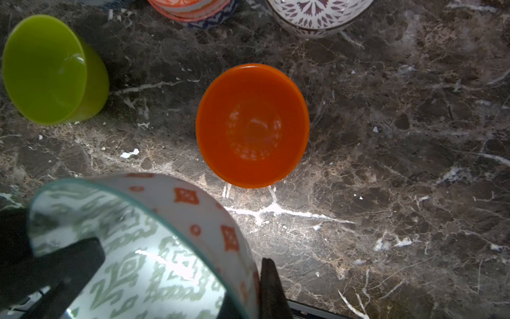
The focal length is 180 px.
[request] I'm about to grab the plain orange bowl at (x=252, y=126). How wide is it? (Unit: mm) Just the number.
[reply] 111
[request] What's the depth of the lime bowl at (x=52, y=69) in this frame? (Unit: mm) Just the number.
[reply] 240
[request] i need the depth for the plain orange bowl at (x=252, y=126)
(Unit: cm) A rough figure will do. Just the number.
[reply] 21
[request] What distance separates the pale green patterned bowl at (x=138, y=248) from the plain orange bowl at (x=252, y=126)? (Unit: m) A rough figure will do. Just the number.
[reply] 0.15
